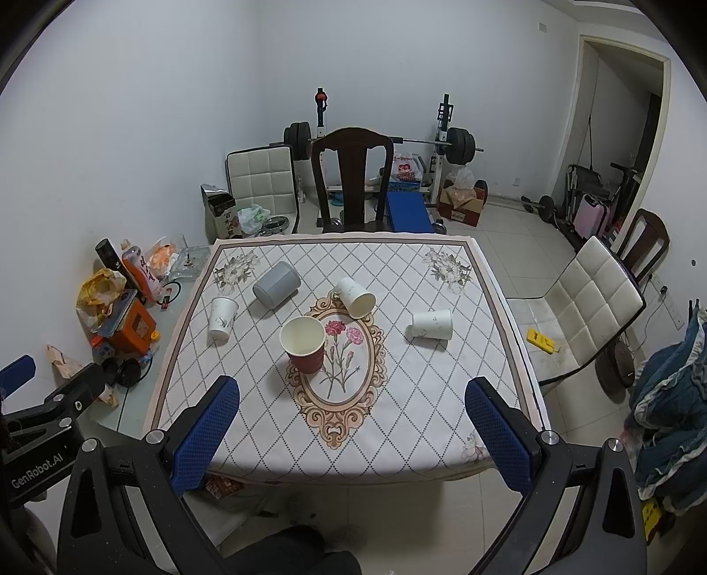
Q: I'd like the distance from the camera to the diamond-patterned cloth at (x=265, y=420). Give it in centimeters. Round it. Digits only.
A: 48
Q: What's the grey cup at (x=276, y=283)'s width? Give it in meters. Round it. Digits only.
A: 0.08
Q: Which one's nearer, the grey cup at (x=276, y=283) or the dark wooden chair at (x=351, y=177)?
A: grey cup
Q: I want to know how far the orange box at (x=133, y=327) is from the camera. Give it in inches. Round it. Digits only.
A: 21
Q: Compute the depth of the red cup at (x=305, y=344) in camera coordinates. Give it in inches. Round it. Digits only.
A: 20
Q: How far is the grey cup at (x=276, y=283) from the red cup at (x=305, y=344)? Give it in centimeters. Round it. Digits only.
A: 21
